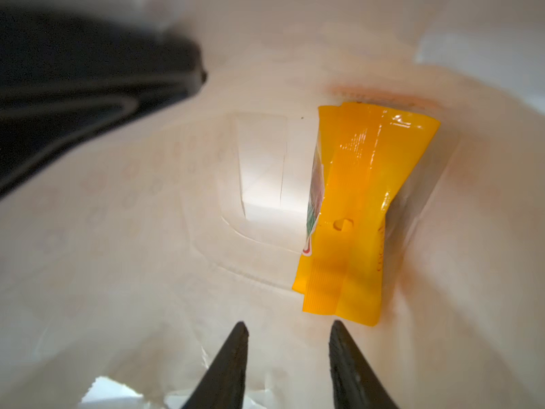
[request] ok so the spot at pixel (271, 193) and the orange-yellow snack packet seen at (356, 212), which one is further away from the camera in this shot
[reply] The spot at pixel (271, 193)
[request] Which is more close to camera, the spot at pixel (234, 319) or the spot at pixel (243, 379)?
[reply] The spot at pixel (243, 379)
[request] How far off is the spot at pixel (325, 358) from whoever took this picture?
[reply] 190 mm
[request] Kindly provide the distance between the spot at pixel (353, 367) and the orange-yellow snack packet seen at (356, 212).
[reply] 98 mm
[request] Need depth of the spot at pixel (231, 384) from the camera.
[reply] 69 mm
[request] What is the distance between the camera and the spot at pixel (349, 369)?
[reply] 66 mm
